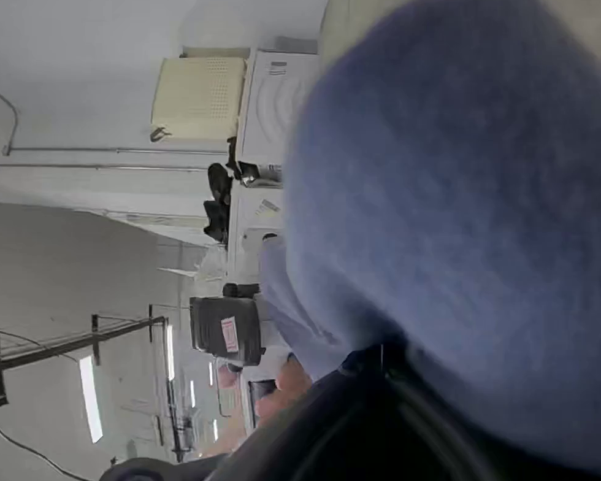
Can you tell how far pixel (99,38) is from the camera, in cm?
150.8 cm
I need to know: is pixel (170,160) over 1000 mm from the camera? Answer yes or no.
Yes
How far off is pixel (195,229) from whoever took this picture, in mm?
3408 mm
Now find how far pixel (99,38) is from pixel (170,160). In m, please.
0.963 m
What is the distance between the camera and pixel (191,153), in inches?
90.7 in
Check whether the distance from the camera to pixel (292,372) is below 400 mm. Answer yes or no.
Yes
